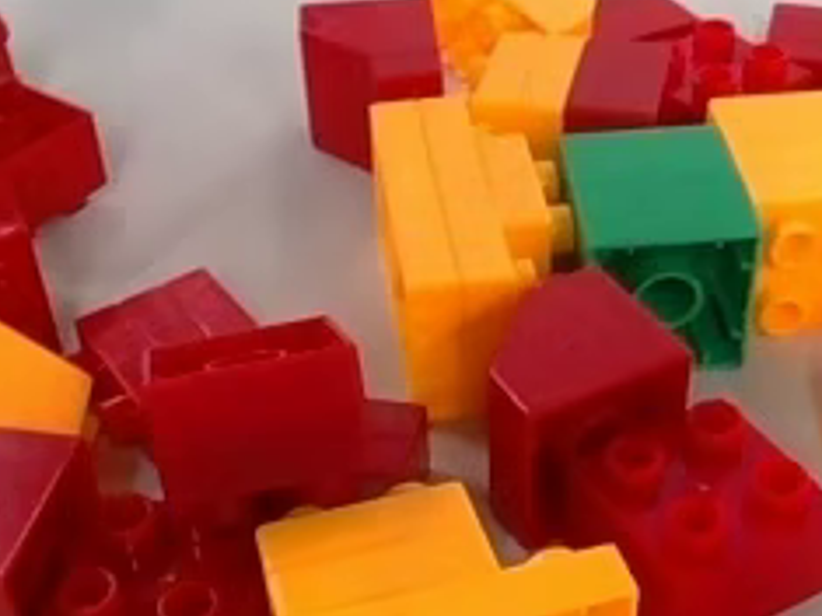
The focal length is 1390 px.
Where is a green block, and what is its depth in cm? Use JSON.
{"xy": [666, 218], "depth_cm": 23.8}
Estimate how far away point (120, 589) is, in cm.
19.6
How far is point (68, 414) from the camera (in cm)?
23.6
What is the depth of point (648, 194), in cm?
24.4
